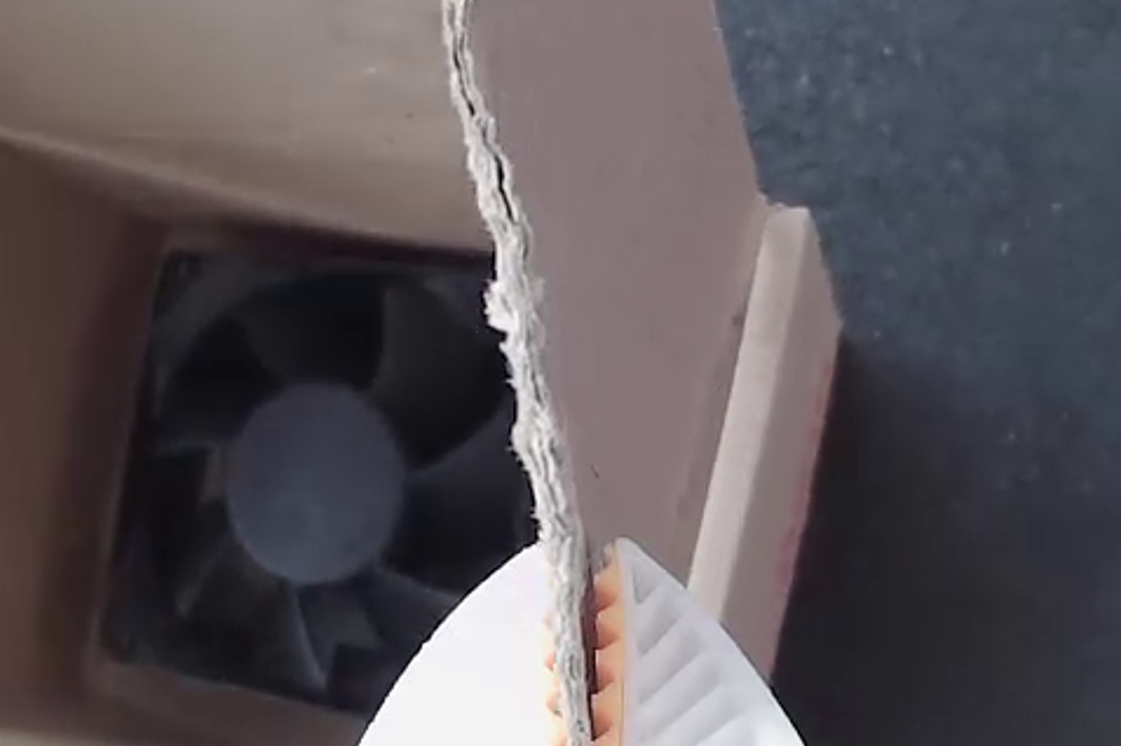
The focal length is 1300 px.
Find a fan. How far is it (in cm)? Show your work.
Position in the image: (331, 486)
Endpoints: (320, 701), (342, 267)
Size in pixels = √((342 − 320)² + (701 − 267)²) = 435 px
Physical size ≈ 9.1 cm
Distance = focal length × physical size ÷ size in pixels = 1300 × 9.1 ÷ 435 = 27.2 cm
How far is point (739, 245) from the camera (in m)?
0.18
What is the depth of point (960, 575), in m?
0.25
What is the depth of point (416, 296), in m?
0.26
